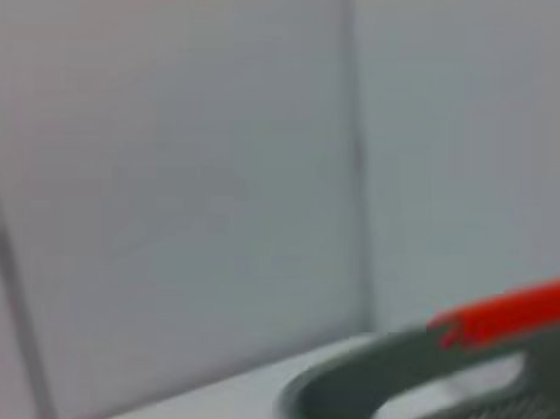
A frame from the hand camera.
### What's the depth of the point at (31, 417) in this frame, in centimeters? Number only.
73.5

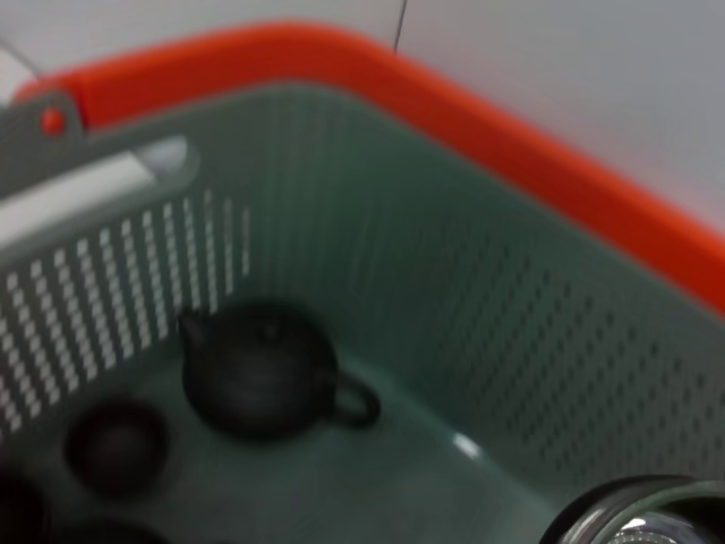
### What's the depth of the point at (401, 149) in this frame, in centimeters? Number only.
30.7

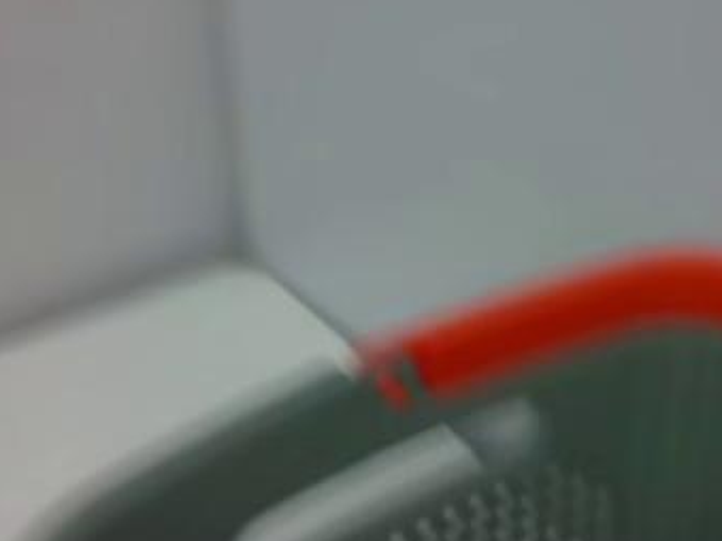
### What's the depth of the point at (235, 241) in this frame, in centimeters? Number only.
75.8

